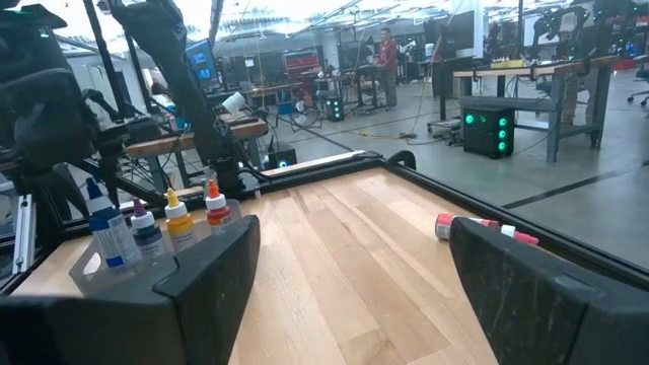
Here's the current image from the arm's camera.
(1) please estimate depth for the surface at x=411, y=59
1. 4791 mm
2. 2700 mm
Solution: 1
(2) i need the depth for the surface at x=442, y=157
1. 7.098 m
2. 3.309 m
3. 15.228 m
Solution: 2
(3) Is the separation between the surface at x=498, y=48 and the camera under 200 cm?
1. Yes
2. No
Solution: 2
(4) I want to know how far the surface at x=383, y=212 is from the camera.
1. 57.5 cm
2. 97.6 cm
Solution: 1
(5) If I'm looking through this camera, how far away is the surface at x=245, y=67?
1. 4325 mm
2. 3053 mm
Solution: 1
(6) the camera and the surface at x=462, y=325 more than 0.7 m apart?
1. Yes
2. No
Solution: 2
